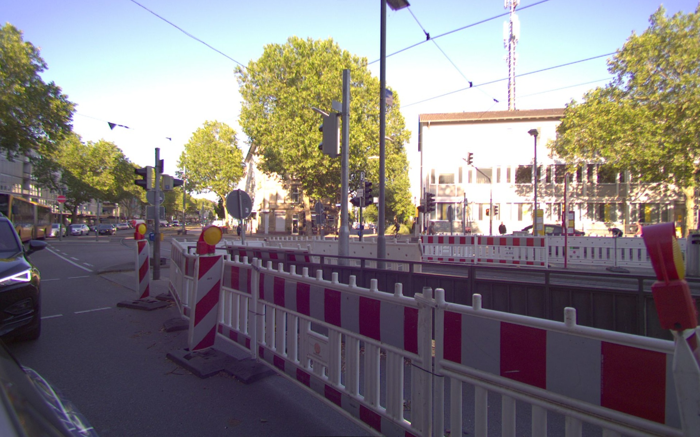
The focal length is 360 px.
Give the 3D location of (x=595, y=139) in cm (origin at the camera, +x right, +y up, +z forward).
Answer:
(1792, 541, 2601)

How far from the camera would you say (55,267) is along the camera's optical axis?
1240cm

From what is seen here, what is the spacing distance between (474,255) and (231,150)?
56.3 meters

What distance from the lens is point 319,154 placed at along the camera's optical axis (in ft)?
113

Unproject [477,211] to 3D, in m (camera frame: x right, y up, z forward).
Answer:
(13.80, 0.62, 37.79)

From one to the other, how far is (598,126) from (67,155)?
74.8 m

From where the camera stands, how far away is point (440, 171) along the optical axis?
38.1 meters

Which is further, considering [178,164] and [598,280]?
[178,164]

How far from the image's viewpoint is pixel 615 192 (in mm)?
35014

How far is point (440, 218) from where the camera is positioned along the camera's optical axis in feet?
127

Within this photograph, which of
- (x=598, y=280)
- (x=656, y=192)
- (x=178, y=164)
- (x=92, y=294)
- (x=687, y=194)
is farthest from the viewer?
(x=178, y=164)

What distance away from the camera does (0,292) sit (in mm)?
3835

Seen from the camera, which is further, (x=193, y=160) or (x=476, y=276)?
(x=193, y=160)

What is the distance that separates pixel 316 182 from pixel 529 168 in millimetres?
23543

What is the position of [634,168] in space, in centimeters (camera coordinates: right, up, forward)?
(2278, 376, 2854)

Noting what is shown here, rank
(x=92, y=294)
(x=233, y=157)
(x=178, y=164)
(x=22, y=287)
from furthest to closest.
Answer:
1. (x=178, y=164)
2. (x=233, y=157)
3. (x=92, y=294)
4. (x=22, y=287)

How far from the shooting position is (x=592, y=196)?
3538 cm

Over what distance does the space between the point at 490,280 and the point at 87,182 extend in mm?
70328

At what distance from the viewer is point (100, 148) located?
65.1 meters

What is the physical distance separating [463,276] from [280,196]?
149ft

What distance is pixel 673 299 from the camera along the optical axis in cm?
734

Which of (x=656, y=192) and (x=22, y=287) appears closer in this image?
(x=22, y=287)

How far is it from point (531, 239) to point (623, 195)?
32.0 meters
